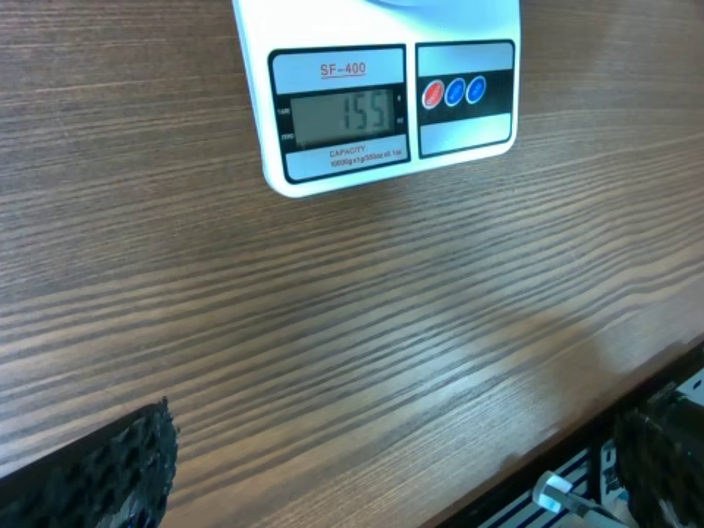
> Figure out whether the display lies left or right of the hand.
That's left.
> What vertical jog, in the gripper's own frame, puts the fingertips in line with the display?
Move 3.8 centimetres up.
> Which ways, and how much each, should the gripper shift so its fingertips land on the scale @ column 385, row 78?
Move 1.0 centimetres left, 5.3 centimetres up and 16.5 centimetres forward.
> How far ahead of the fingertips, in the direction they point, is the display?
14.9 centimetres from the fingertips.
